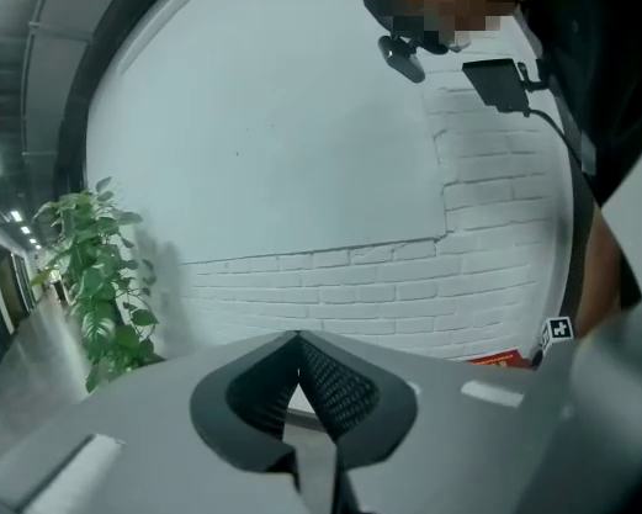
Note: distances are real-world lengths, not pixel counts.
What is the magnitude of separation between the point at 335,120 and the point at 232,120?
1.198 ft

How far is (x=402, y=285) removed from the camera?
1.730 feet

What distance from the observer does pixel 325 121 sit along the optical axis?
439mm

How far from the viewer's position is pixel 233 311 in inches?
29.55

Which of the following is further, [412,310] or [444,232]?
[412,310]

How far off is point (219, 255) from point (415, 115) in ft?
2.623

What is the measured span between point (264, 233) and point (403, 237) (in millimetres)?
426

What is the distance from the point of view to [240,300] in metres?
0.717

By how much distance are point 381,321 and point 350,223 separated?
0.325 metres

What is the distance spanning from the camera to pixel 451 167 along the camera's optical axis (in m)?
0.399

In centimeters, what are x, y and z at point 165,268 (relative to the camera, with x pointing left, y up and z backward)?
(84.5, -7.3, -82.5)

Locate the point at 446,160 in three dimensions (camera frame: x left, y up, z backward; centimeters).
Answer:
(-32.6, 23.9, -39.8)

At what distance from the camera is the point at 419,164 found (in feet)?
1.370

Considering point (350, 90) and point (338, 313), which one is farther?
point (338, 313)

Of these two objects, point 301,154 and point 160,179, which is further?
point 160,179

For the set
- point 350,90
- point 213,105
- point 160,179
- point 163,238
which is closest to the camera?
point 350,90

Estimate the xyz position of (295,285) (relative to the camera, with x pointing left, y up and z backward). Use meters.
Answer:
(0.087, -0.097, -0.624)

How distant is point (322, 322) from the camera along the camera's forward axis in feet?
2.093

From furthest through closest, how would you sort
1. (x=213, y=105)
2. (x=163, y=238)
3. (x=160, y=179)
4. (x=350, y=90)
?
1. (x=163, y=238)
2. (x=160, y=179)
3. (x=213, y=105)
4. (x=350, y=90)

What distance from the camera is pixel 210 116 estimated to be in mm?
515

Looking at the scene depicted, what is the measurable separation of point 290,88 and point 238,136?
0.757 ft

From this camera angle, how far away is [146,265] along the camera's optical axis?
79.5 cm

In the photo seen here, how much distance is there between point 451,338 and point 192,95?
1.334m
